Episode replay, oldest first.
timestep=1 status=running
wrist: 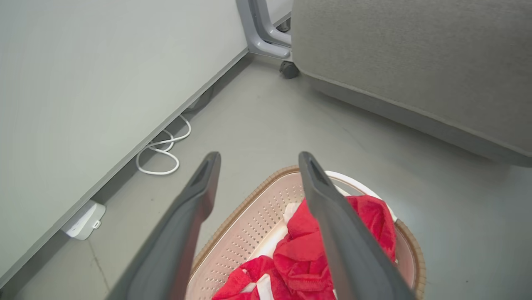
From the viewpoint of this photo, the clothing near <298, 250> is 30.8 cm away.
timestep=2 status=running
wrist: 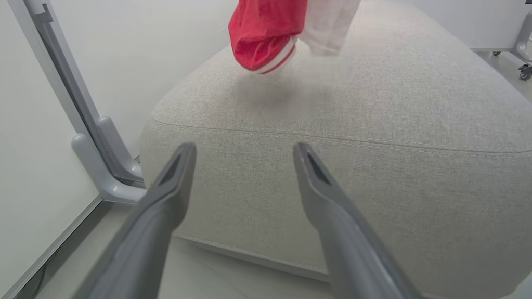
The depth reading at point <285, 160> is 30.2 cm.
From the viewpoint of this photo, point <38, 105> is 44.9 cm away.
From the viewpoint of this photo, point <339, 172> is 28.6 cm away.
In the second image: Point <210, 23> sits 103.9 cm from the camera.
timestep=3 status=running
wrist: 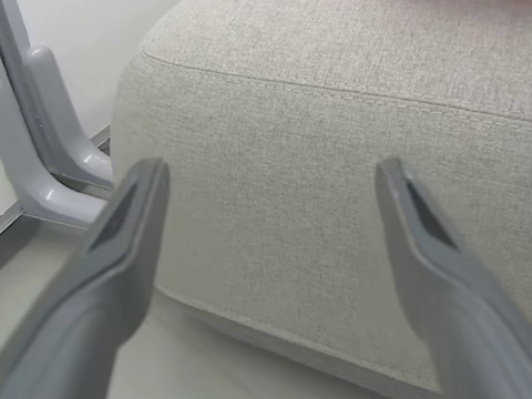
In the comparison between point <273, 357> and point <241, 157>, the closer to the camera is point <241, 157>.
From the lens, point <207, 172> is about 37.8 cm away.
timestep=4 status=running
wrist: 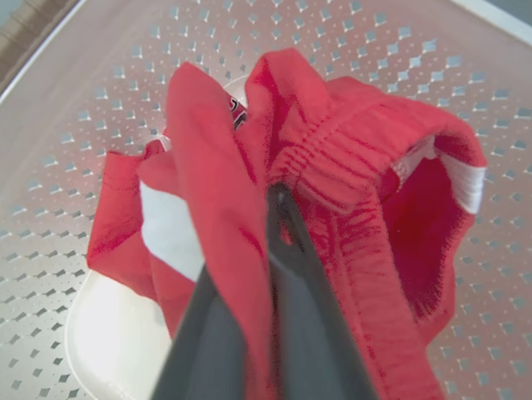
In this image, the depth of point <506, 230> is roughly 18.3 cm.
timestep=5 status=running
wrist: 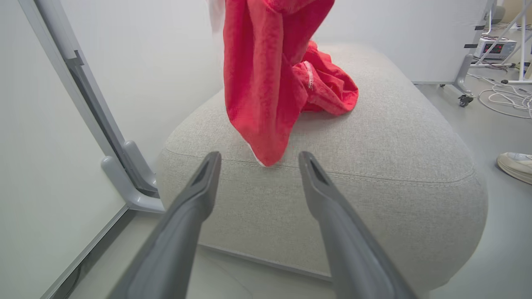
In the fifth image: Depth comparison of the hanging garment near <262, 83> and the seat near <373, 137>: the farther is the seat.
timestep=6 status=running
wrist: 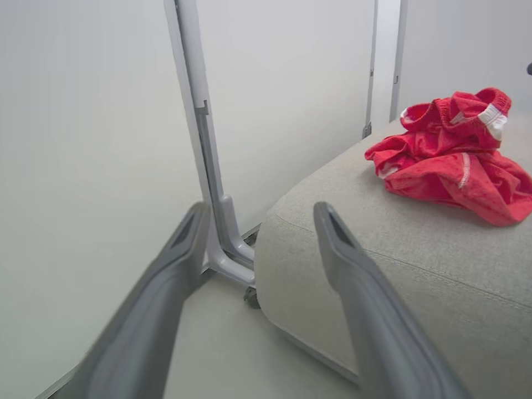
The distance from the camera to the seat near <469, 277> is 29.6 cm.
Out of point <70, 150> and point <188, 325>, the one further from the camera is point <188, 325>.
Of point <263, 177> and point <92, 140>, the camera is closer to point <92, 140>.
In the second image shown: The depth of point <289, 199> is 31.9 cm.
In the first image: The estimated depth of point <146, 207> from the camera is 51.7 cm.
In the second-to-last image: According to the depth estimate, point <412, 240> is 25.8 cm from the camera.
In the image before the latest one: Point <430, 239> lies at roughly 25.2 cm from the camera.
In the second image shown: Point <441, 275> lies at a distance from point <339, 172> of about 17.9 cm.
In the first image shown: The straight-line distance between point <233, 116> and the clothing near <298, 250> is 43.4 cm.
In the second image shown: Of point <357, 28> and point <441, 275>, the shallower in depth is point <441, 275>.
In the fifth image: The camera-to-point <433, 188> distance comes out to 24.6 cm.
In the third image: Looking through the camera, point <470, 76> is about 29.7 cm away.
